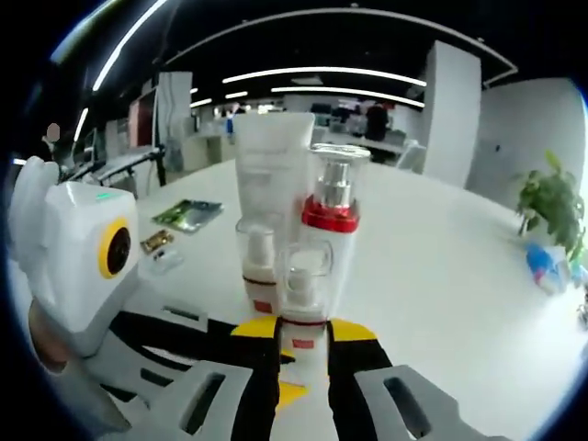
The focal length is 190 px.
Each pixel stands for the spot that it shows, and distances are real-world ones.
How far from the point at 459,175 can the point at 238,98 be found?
15.577ft

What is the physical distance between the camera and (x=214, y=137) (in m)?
2.66

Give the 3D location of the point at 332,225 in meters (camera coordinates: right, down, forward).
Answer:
(0.016, -0.003, 0.117)

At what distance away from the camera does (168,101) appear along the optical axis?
2.39m

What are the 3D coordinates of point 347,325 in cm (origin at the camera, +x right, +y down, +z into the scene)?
(2.2, 5.1, 9.3)

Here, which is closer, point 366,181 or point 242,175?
point 242,175

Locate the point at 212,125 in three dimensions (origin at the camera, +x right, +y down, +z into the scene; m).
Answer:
(-1.613, -1.803, 2.718)

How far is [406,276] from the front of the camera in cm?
25.3

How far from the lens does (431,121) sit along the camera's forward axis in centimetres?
192.4

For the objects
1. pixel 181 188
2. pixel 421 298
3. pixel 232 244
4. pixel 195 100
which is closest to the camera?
pixel 421 298

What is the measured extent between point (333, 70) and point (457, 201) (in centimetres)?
409.3

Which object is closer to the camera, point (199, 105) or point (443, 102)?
point (443, 102)

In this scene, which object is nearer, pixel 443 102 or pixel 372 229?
pixel 372 229

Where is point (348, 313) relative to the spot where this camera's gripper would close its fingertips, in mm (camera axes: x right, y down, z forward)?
(37, 39, 73)

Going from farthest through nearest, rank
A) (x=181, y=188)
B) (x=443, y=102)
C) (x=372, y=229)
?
1. (x=443, y=102)
2. (x=181, y=188)
3. (x=372, y=229)

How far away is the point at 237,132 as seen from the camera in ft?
0.39

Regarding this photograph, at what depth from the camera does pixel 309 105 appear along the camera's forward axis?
3.55 metres

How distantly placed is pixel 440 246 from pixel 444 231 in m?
0.08

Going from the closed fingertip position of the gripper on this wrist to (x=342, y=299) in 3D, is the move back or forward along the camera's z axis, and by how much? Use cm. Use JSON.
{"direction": "forward", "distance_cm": 9.1}

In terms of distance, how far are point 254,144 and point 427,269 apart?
299 millimetres

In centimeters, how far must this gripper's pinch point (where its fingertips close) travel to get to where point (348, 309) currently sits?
9.4

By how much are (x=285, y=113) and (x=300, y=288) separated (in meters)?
0.11

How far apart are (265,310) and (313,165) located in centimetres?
11.4

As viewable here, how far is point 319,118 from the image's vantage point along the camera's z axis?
365.4 cm

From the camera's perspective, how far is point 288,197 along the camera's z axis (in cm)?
13.0

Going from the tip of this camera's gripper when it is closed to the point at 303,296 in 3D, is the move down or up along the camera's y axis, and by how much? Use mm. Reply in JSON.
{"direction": "up", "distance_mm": 20}

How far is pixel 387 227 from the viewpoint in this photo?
37.1 cm
